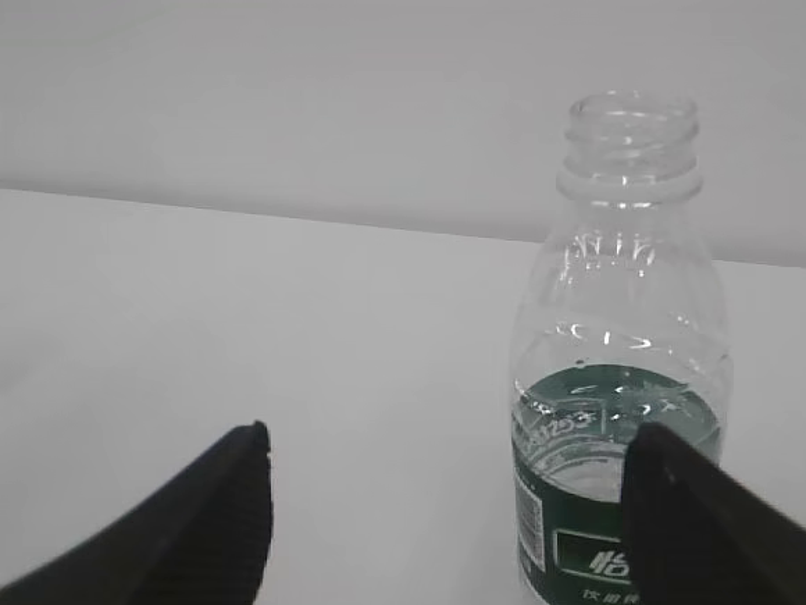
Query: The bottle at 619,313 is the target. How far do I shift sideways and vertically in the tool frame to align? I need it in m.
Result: right 0.110 meters, down 0.097 meters
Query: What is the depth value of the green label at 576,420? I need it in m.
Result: 0.184 meters
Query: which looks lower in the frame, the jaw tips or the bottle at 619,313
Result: the jaw tips
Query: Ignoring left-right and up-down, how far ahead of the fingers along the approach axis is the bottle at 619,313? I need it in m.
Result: 0.263 meters
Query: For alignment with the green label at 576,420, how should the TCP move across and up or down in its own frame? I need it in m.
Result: right 0.037 meters, down 0.030 meters
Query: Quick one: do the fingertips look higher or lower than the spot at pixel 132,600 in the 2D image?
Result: higher
